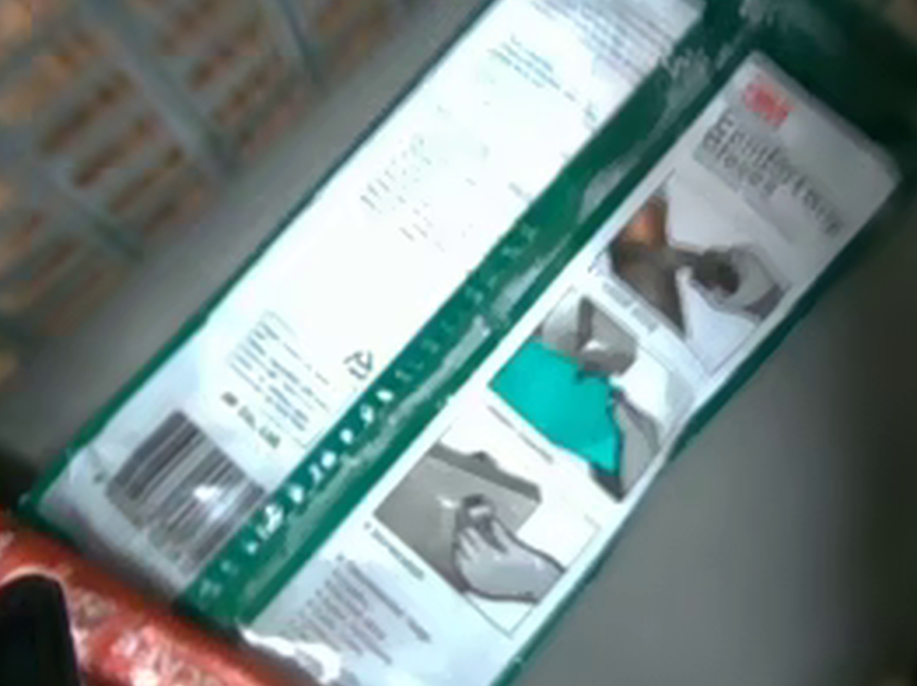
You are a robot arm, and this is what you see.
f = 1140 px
(1) Which of the pale green packet at pixel (365, 467) or the black-and-white barcode at pixel (180, 488) does not have the other one to its right, from the camera's view?
[A] the pale green packet
[B] the black-and-white barcode
Solution: A
(2) Suppose a straight sweep across the picture passes the pale green packet at pixel (365, 467) and then the black-and-white barcode at pixel (180, 488). Does it end on the right or left side?
[A] left
[B] right
Solution: A
